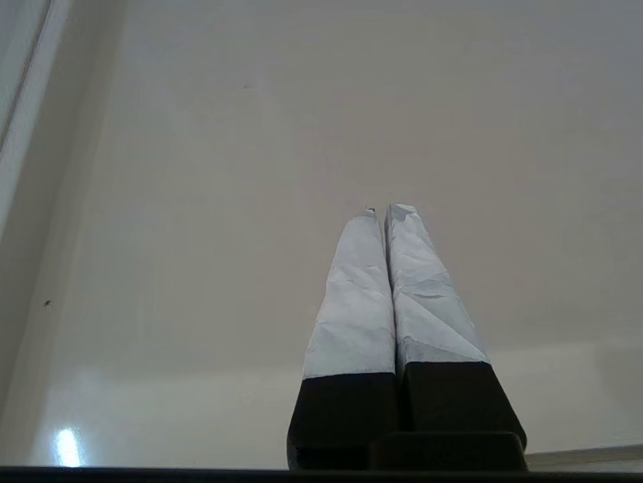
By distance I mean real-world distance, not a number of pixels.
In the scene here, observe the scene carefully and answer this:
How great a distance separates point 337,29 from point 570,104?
153mm

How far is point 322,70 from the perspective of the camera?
277 millimetres

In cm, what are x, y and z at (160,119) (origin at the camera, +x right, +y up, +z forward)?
(-10.0, 7.5, 27.5)

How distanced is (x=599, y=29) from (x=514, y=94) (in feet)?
0.242

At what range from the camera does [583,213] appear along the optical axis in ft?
0.671

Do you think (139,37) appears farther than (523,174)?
Yes

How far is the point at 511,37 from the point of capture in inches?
10.53

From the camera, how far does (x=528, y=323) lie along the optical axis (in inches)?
7.24

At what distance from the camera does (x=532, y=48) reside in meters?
0.260

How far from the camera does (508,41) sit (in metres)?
0.266

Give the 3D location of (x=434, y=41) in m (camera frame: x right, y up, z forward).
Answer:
(0.072, 0.127, 0.275)

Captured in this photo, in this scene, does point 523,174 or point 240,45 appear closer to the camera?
point 523,174

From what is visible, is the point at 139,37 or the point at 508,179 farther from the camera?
the point at 139,37

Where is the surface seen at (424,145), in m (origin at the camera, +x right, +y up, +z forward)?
(0.057, 0.053, 0.241)

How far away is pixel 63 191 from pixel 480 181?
23.7 centimetres

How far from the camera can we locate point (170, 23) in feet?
1.032

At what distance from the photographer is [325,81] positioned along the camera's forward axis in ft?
0.894

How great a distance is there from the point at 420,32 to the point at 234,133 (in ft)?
0.450

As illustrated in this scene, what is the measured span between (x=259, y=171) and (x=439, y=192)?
0.100 metres

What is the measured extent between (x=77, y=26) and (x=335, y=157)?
21.6 cm

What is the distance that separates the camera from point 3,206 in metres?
0.245
